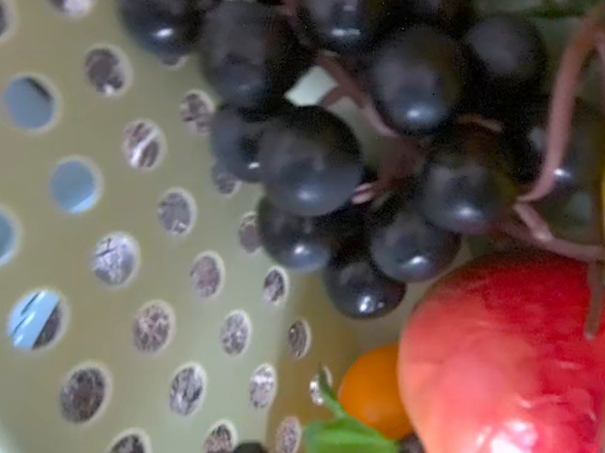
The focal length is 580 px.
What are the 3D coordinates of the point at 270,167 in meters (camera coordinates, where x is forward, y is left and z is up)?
(0.103, 0.004, 0.010)

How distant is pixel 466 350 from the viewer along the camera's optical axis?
4.11 inches

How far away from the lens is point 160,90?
0.13 m

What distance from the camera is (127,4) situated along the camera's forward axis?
0.12 metres

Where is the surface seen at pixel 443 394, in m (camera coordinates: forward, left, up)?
(0.106, -0.026, -0.028)

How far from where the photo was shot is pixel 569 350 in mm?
96

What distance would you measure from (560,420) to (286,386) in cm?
6.7

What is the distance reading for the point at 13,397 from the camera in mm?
106

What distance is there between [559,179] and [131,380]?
0.08 meters

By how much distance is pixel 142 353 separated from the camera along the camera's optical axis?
0.398 feet

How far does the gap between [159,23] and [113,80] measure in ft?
0.05

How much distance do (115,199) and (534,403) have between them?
0.08 metres

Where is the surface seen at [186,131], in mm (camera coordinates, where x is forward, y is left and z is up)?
(131, 23, 20)

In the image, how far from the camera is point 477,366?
10.2 centimetres

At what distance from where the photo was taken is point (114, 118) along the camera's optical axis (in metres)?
0.12

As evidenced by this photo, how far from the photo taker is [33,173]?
0.362ft

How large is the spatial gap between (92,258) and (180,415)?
3.3 centimetres
